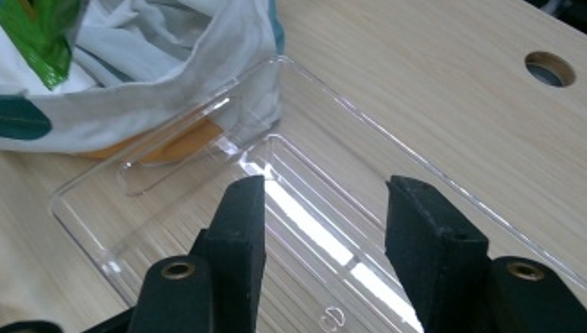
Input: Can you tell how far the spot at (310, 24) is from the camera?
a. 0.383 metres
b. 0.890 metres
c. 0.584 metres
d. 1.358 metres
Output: a
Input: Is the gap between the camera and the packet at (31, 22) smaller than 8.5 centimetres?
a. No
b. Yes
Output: a
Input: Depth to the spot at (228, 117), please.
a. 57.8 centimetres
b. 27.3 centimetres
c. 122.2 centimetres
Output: b
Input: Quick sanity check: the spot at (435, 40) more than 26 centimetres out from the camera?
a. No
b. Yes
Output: b
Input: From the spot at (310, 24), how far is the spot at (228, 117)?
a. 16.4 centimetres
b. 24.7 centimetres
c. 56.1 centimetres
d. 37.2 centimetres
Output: a
